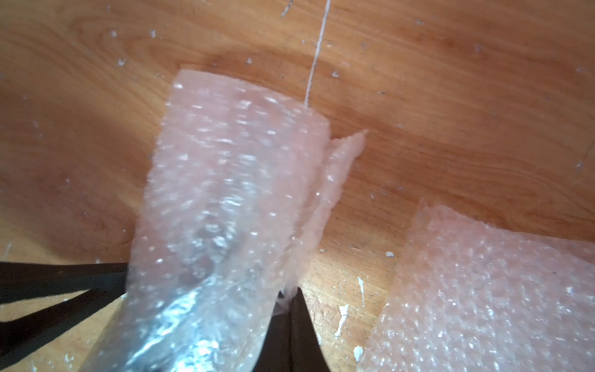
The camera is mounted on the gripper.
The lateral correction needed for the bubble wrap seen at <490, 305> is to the right.
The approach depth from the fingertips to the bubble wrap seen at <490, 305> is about 2.1 cm.
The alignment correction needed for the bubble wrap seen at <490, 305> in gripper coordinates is 12.2 cm right and 3.3 cm down.
